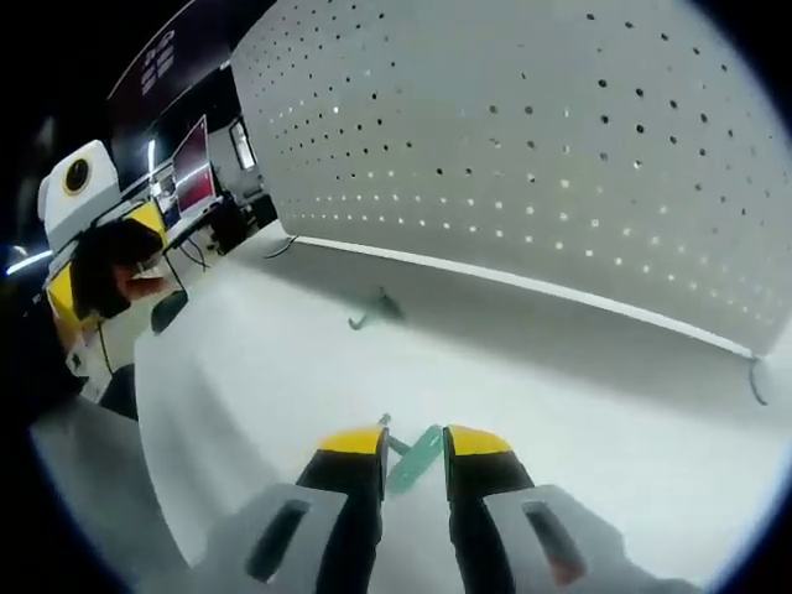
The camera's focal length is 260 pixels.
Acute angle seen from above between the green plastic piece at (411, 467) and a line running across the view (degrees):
47°
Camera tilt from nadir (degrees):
51°
